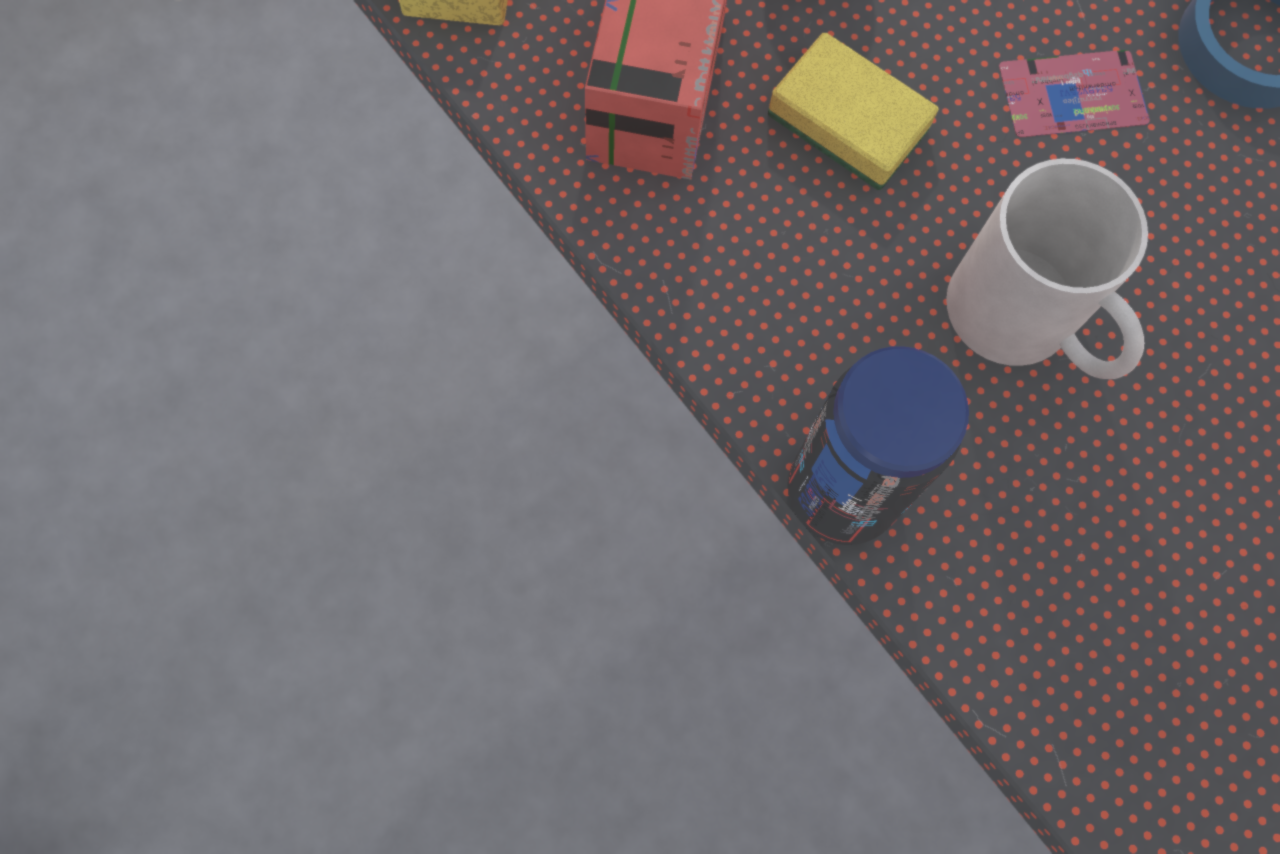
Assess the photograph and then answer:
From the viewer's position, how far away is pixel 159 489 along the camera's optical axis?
1.67 metres

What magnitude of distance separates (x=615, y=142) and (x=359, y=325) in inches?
41.83

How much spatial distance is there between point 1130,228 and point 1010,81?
0.576 feet

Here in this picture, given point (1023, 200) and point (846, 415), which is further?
point (1023, 200)

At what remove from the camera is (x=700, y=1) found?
28.23 inches

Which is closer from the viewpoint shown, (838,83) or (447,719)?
(838,83)

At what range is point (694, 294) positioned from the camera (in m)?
0.75

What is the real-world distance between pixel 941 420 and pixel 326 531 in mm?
1220

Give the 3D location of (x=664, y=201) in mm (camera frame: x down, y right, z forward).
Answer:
(-136, 15, 768)

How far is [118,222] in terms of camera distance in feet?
5.83

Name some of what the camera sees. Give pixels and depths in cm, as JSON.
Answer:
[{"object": "jar", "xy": [877, 444], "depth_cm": 56.7}, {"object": "sponge", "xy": [851, 110], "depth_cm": 76.0}]

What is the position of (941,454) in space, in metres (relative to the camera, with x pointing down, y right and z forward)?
(0.012, 0.135, 0.567)

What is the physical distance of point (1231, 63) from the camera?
78.1 cm

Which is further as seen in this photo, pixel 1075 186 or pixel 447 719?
pixel 447 719

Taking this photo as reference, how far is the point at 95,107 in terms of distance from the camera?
1831 millimetres

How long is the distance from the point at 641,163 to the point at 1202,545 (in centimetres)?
39.1

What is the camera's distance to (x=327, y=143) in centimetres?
182.5

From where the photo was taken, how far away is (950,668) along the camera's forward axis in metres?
0.69
